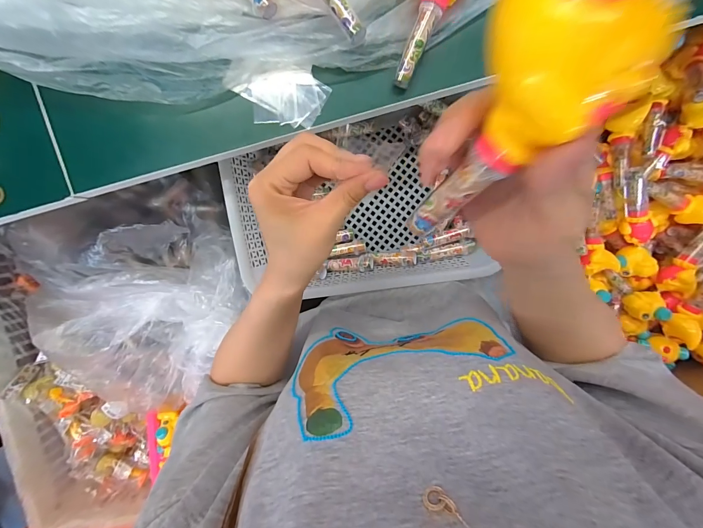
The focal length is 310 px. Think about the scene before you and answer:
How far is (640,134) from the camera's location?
52.2cm

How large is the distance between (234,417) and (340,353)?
12.1cm

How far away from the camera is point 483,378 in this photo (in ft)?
0.721

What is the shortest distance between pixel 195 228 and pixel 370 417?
1.740ft

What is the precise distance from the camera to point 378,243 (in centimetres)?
47.9

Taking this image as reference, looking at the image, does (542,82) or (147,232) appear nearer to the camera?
(542,82)

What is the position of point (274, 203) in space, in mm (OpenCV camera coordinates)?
(-51, -40, 206)

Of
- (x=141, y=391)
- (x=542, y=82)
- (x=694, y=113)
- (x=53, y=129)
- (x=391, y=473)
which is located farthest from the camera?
(x=141, y=391)

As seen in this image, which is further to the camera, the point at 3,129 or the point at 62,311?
the point at 62,311

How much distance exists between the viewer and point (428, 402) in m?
0.218

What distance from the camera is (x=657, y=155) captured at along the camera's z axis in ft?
1.690

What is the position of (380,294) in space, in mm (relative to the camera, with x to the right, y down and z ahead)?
(39, 40, 412)

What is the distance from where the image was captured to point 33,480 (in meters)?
0.789

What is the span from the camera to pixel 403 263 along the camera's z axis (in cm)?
44.1

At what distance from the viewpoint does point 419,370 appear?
0.237 m

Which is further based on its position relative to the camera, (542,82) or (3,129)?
(3,129)

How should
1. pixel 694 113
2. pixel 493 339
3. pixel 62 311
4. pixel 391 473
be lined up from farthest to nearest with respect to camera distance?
pixel 62 311 → pixel 694 113 → pixel 493 339 → pixel 391 473

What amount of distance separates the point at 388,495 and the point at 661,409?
0.693 ft

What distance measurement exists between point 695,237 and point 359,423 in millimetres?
695

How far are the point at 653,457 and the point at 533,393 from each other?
0.068 meters

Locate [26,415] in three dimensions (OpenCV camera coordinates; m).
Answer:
(-0.824, 0.385, 0.787)

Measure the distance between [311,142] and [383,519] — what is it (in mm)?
227

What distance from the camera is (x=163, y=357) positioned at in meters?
0.643
